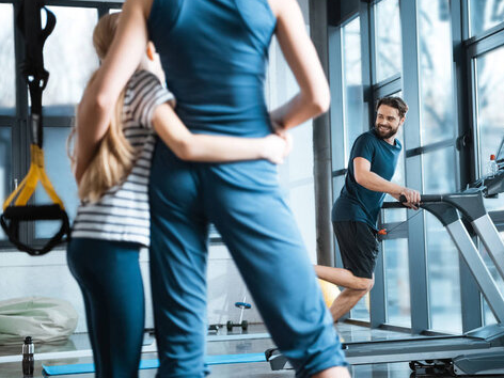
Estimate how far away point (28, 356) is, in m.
4.043
